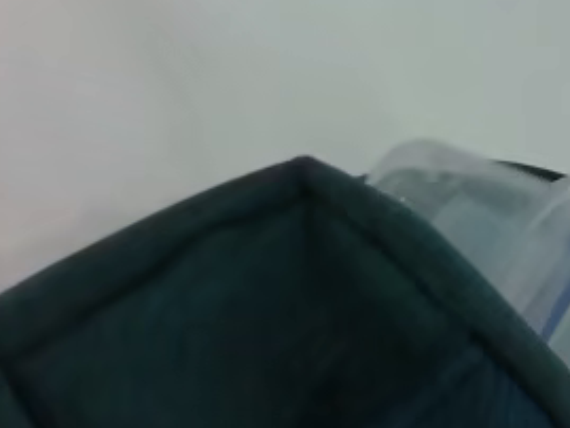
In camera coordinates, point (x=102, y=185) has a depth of 427mm.
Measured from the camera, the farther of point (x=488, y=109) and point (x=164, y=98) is point (x=488, y=109).
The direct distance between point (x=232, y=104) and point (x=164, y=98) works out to 36mm.
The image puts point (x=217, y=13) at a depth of 523mm.
